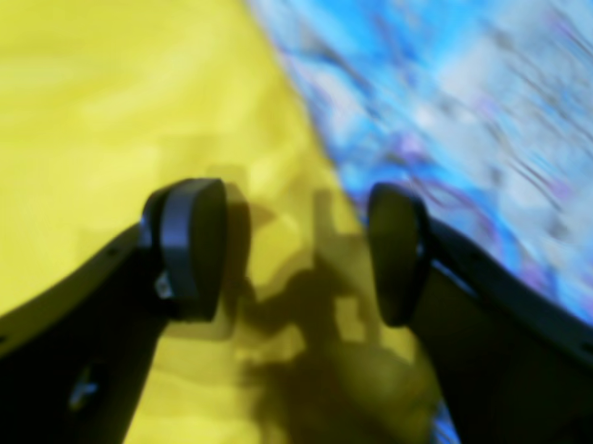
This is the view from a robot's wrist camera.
What's the z-distance of the surface at x=527, y=153 from the camera? Answer: about 5.4 in
is the surface at x=15, y=288 behind the surface at x=522, y=150 depth-wise
True or false? Answer: false
please estimate depth for the surface at x=182, y=108 Answer: about 4.7 in
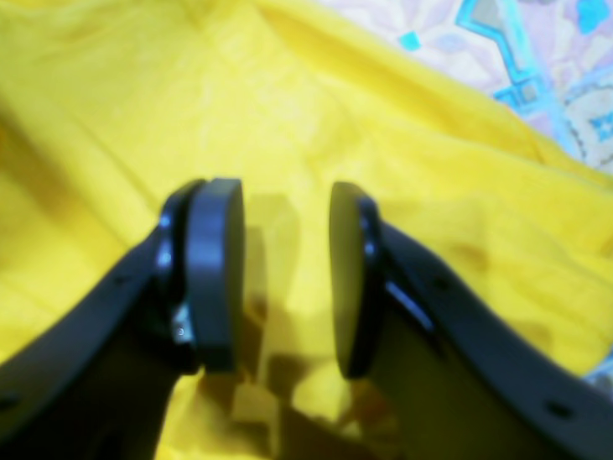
What's the z-distance of the surface at x=435, y=165 from the camera? Answer: about 5.9 in
is the surface at x=298, y=232 behind the surface at x=475, y=360 depth-wise
True or false? Answer: true
please estimate depth for the surface at x=153, y=116 Answer: about 5.7 in
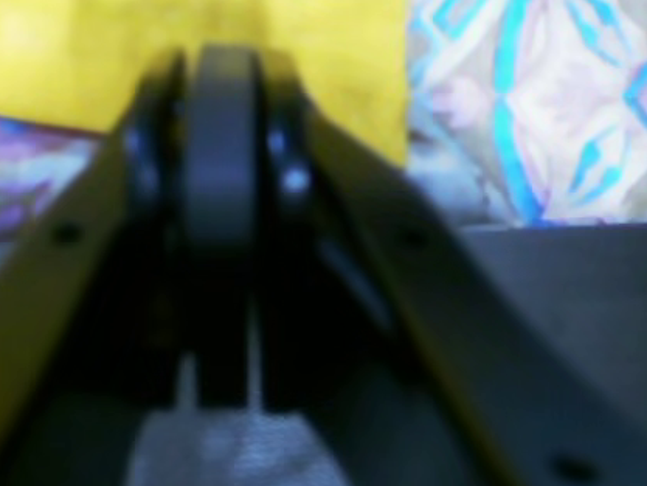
What's the z-distance of the surface at x=214, y=205 from the camera? Answer: about 3.6 in
is the surface at x=461, y=159 behind the surface at x=449, y=416 depth-wise
True or false? Answer: true
please estimate depth for the surface at x=41, y=297 Answer: about 3.0 in
